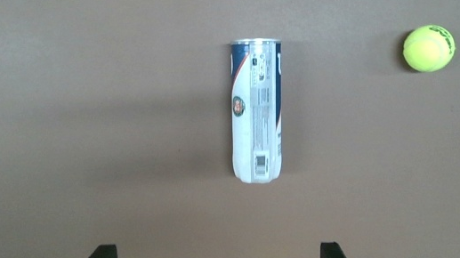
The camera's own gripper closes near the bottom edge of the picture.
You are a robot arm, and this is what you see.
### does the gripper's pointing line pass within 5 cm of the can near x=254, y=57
no

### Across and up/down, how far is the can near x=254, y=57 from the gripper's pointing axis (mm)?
31 mm right, 114 mm up

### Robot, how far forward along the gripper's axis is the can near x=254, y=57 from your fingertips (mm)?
327 mm

